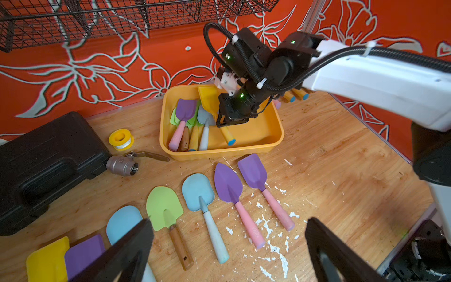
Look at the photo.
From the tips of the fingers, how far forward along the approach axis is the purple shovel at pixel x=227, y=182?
0.275 m
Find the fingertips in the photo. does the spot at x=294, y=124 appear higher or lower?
higher
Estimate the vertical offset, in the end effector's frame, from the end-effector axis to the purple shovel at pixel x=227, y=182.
0.218 m down
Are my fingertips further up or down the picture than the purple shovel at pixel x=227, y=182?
down
